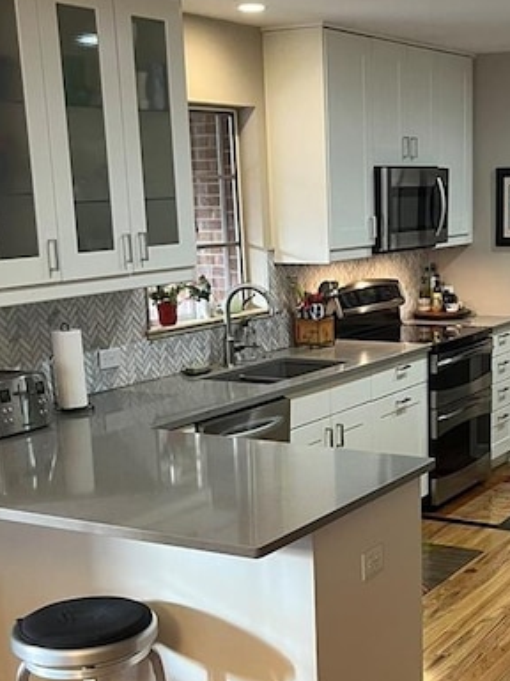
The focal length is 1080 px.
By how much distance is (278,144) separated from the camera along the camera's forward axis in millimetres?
5372

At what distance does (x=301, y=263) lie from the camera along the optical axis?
542cm

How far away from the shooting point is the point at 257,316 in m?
5.36

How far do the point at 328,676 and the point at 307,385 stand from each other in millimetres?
1997

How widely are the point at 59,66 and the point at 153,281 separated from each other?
2.78 feet

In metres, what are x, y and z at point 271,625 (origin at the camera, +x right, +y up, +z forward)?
(0.04, -0.74, 2.76)

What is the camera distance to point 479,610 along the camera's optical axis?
14.1ft

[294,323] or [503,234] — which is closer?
[294,323]

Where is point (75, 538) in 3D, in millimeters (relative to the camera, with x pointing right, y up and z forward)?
(-513, -566, 3103)

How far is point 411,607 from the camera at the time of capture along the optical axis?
3127mm

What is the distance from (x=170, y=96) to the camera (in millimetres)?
4250

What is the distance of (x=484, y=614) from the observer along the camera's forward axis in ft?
13.9

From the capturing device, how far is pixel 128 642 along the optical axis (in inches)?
105

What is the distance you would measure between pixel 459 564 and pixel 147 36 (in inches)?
102

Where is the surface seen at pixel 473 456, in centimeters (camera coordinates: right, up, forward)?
(125, -66, 605)

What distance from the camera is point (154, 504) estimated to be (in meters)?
2.80

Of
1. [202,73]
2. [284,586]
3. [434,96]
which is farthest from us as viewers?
[434,96]

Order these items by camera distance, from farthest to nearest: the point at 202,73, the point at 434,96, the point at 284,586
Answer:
1. the point at 434,96
2. the point at 202,73
3. the point at 284,586

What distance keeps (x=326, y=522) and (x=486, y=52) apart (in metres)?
4.57

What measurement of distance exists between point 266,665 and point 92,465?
33.6 inches

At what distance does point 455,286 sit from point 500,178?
2.32 feet

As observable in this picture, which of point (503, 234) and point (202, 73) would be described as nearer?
point (202, 73)
